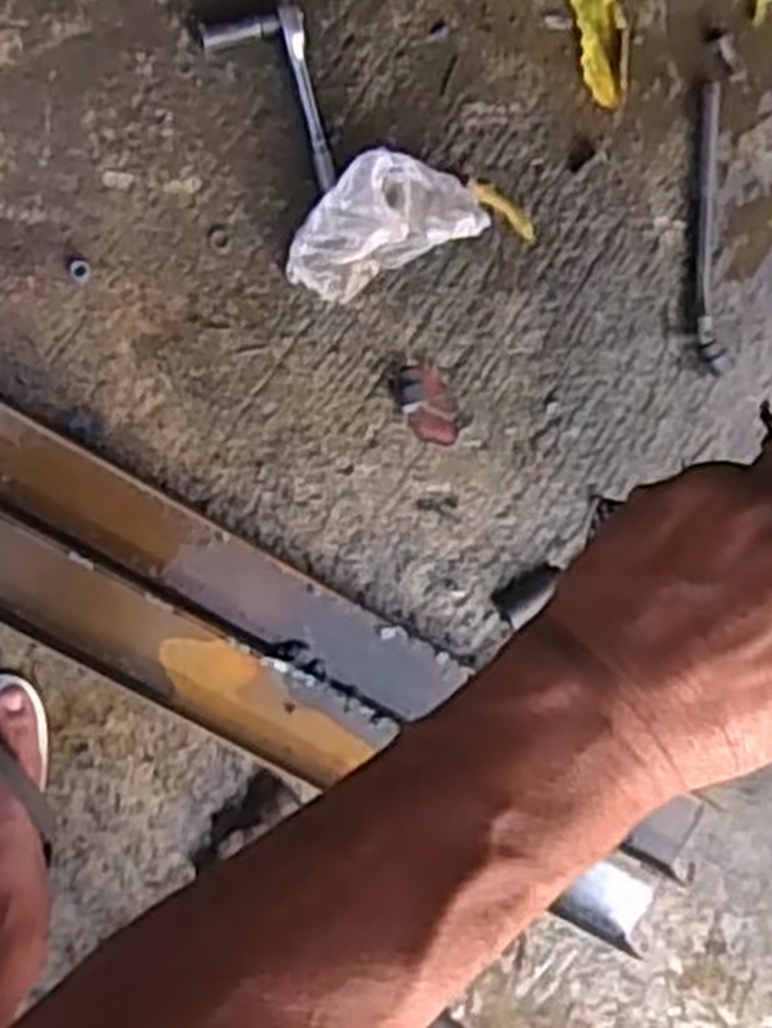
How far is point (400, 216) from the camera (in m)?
0.91
